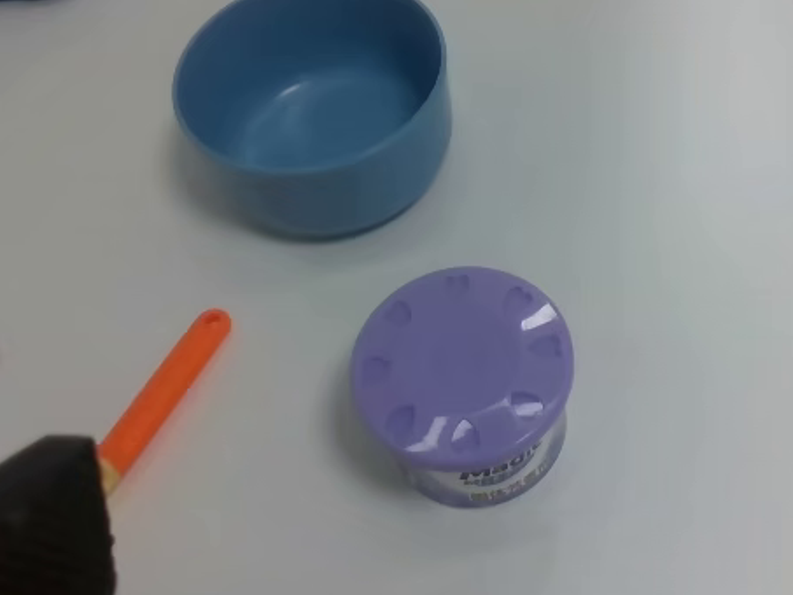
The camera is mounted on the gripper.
the purple-lidded tin span across: 7.5cm
camera-nearest of the purple-lidded tin and the blue bowl: the purple-lidded tin
